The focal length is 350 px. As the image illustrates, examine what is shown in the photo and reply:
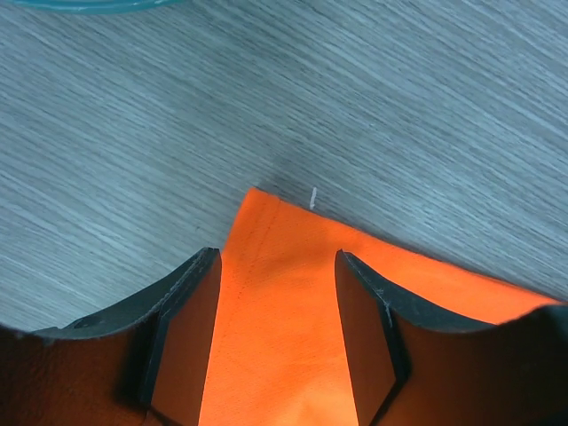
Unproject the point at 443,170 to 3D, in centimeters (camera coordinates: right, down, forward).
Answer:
(7.8, -2.2, 17.2)

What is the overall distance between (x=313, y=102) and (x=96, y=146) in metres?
0.106

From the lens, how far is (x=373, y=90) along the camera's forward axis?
6.46 inches

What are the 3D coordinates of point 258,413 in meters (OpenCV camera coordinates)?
(-0.015, 0.110, 0.193)

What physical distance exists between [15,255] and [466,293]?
0.233m

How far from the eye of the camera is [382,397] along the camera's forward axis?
3.19 inches

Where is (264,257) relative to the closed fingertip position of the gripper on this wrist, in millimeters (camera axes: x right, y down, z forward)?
(-7, 3, 28)

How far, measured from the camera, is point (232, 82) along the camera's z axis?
16.2 centimetres

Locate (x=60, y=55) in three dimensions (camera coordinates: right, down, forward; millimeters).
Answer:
(-102, -73, 157)

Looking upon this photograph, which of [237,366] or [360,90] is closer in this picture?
[360,90]

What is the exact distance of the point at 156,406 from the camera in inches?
2.92

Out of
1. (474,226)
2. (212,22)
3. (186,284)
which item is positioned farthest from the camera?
(474,226)

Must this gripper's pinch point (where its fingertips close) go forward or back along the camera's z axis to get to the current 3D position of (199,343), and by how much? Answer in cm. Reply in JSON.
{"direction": "back", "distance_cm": 3.7}

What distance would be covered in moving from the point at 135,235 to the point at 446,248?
0.159 meters

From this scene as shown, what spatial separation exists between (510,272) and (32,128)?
25.0cm

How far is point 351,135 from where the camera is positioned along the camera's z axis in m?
0.168

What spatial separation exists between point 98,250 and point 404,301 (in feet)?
0.496

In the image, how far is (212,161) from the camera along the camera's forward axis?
16.8cm

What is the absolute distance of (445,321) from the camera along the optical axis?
0.234 ft

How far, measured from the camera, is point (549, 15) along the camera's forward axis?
0.525ft

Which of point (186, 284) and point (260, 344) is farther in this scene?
point (260, 344)

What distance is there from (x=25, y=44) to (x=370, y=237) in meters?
0.184

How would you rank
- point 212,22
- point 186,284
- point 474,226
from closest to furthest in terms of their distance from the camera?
1. point 186,284
2. point 212,22
3. point 474,226

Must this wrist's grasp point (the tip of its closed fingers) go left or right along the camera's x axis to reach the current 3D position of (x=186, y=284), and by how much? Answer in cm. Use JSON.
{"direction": "left", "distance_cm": 2.5}

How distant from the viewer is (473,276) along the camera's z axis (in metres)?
0.182

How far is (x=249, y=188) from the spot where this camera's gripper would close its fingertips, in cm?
4.0
